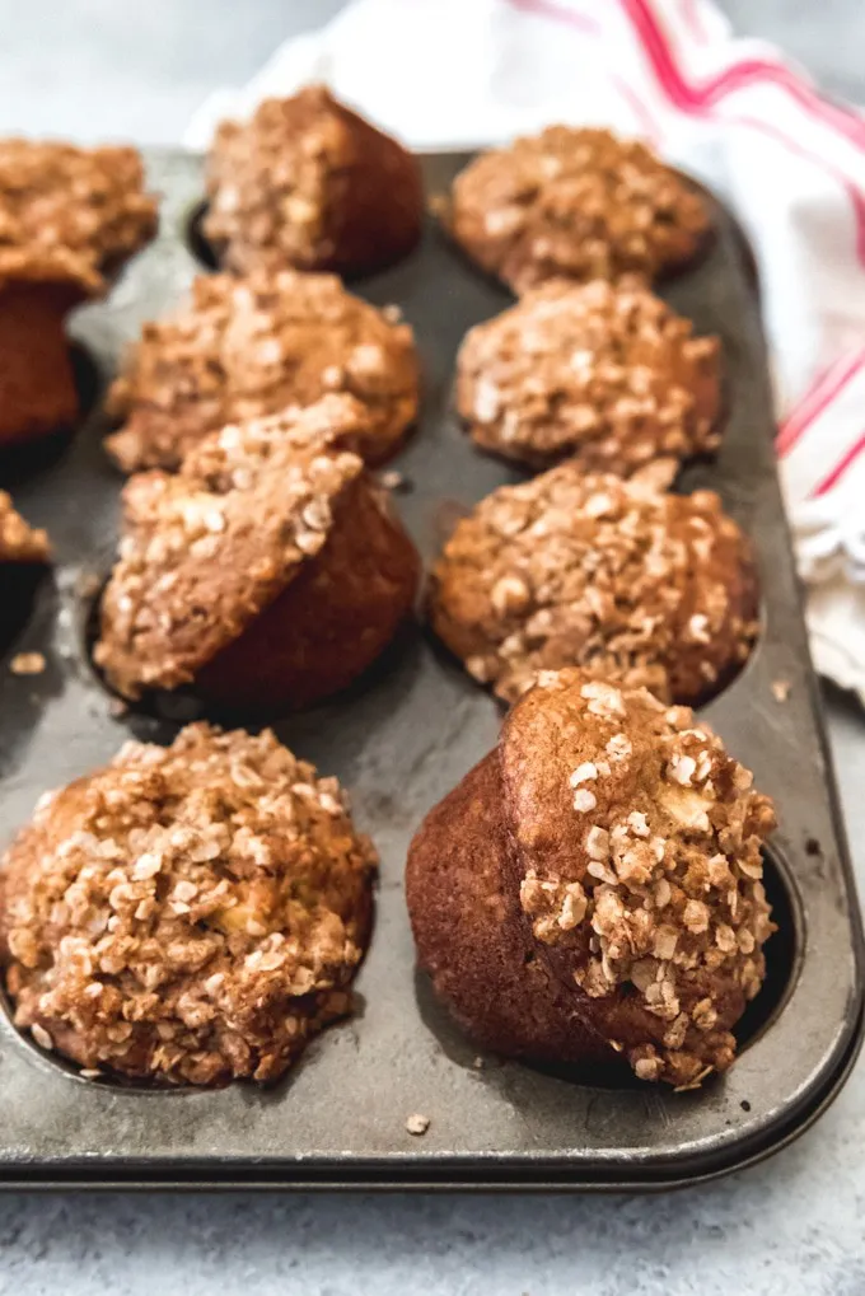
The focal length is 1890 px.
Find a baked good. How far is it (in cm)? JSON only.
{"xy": [597, 884], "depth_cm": 35.2}
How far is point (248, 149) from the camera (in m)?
0.50
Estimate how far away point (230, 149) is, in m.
0.51
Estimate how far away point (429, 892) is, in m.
0.37
